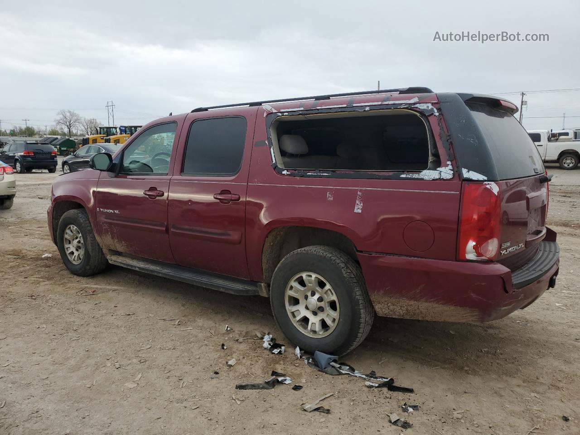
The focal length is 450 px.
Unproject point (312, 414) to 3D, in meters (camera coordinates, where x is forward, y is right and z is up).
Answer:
(2.67, 0.13, -1.17)

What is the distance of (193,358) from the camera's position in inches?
132

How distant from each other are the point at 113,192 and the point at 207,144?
130 centimetres

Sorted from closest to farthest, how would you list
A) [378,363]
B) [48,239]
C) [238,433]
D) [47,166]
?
[238,433] → [378,363] → [48,239] → [47,166]

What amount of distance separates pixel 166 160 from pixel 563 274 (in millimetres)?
4805

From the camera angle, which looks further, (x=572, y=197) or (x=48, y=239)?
(x=572, y=197)

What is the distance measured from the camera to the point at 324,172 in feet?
10.7

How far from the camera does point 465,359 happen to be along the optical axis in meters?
3.37

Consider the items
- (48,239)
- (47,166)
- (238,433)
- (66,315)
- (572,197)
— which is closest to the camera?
(238,433)

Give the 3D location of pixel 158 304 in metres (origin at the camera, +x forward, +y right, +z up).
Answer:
(4.50, -1.32, -0.88)

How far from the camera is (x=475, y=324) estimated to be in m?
4.06

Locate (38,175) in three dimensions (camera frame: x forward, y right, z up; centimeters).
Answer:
(2209, -1242, 209)

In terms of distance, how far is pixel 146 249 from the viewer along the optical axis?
4512mm

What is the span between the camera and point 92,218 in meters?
4.98

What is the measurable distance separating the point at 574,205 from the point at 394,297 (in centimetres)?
1058

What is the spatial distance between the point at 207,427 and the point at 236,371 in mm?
640

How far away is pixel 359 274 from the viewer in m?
3.14

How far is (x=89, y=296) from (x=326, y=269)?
9.42 feet

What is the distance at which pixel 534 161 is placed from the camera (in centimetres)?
340

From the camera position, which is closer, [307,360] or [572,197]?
[307,360]

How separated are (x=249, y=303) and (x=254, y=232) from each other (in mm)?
1275

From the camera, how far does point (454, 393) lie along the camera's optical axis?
2.90 m

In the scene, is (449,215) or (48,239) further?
(48,239)
